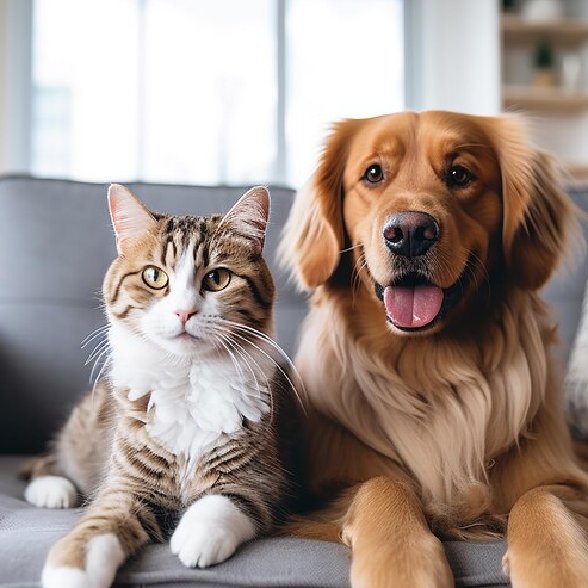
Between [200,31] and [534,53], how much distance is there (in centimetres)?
233

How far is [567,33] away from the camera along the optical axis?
202 inches

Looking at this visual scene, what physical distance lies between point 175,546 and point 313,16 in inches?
198

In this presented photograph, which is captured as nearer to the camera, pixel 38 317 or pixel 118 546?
pixel 118 546

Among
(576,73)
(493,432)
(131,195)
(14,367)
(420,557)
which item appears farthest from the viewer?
(576,73)

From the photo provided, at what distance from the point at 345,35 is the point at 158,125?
4.93ft

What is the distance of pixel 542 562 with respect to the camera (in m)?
0.83

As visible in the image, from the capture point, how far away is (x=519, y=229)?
120 cm

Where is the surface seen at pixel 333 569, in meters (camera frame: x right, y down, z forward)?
(0.05, 0.33, 0.86)

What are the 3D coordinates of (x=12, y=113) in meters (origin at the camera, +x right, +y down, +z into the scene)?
(-1.88, -1.20, 5.03)

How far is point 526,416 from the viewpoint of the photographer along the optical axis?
3.88 feet

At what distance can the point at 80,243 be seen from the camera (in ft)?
5.45

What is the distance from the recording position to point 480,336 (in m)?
1.20

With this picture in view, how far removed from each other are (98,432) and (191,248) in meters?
0.44

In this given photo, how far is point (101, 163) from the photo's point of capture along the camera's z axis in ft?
16.8

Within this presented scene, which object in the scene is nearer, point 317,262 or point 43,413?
point 317,262

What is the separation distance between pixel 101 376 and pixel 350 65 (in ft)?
15.0

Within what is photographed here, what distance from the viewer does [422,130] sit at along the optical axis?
3.84ft

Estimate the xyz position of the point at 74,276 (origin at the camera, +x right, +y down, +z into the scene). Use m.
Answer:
(-0.49, -0.04, 1.66)

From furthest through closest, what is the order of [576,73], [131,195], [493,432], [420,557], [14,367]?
1. [576,73]
2. [14,367]
3. [493,432]
4. [131,195]
5. [420,557]

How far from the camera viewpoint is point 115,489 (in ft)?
3.36

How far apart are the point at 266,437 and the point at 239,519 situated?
6.1 inches

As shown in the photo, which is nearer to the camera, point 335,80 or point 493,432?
point 493,432
